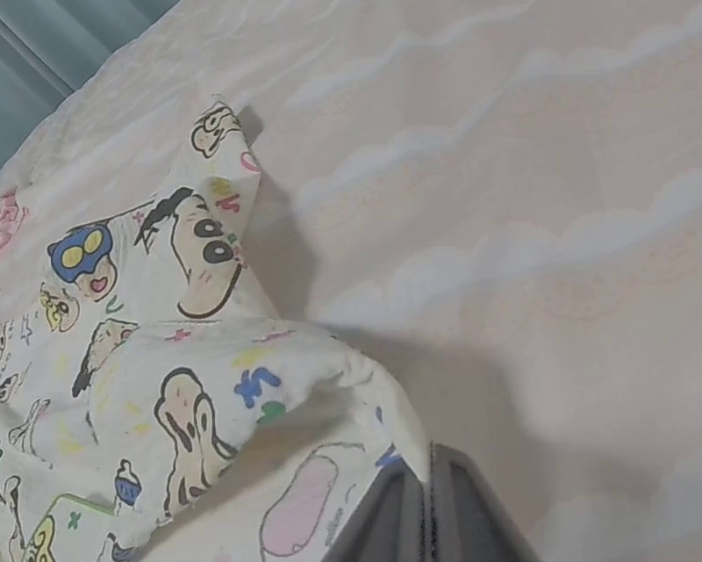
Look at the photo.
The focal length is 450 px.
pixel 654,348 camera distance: 0.094 m
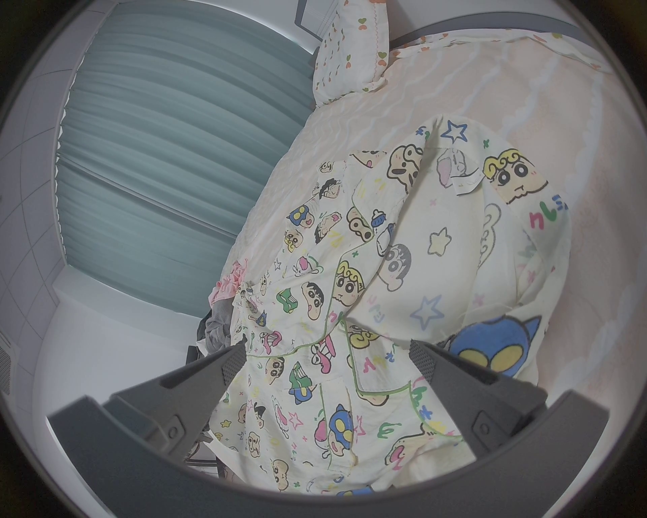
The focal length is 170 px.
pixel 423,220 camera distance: 0.136 m
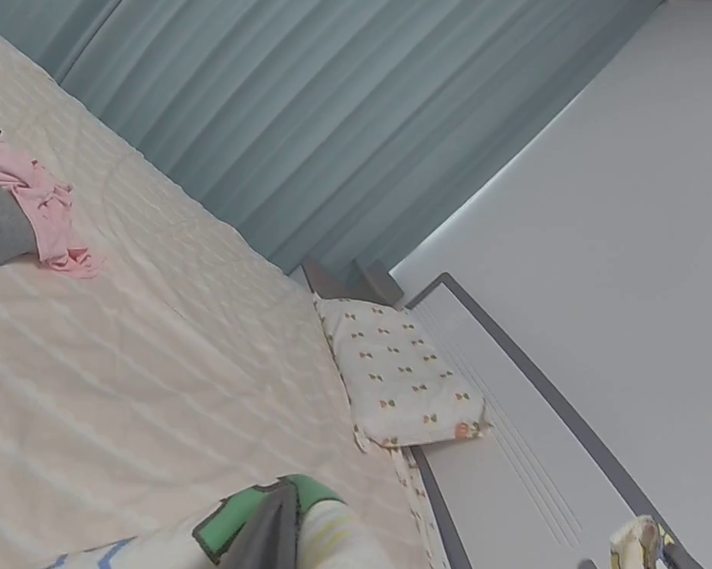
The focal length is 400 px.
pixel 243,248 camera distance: 1.325 m
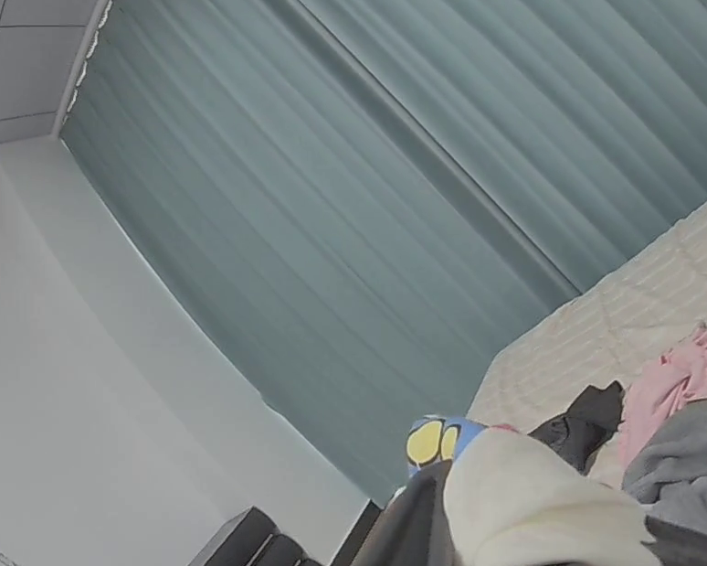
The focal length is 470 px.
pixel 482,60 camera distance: 1.427 m
